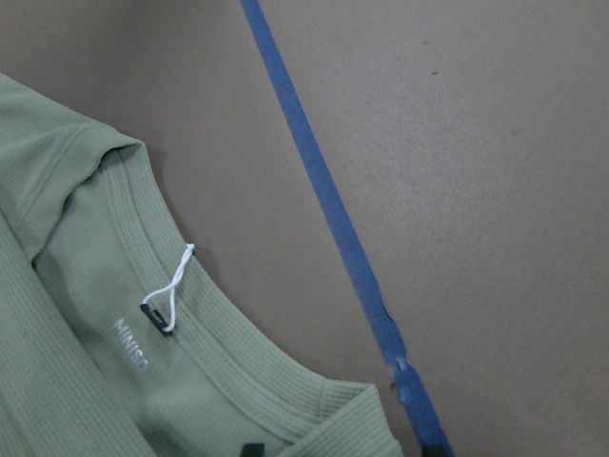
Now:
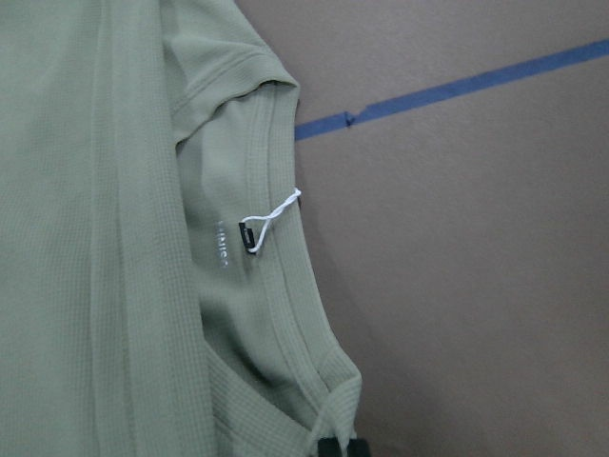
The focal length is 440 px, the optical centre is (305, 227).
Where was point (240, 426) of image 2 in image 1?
out of view
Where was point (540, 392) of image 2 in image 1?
out of view
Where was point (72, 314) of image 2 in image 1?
out of view
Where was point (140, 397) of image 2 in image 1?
out of view
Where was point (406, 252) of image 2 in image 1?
out of view
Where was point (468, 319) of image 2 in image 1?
out of view
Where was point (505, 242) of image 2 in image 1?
out of view
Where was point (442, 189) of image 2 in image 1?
out of view
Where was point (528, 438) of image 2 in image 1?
out of view
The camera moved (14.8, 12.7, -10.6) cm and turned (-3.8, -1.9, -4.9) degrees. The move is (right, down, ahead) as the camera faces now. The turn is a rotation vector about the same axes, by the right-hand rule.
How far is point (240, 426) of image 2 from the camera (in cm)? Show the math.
Match in image 1: out of view, so can't triangulate
Estimated depth ≈ 17.8 cm
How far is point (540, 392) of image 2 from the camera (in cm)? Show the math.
Match in image 1: out of view, so can't triangulate
Estimated depth ≈ 18.7 cm
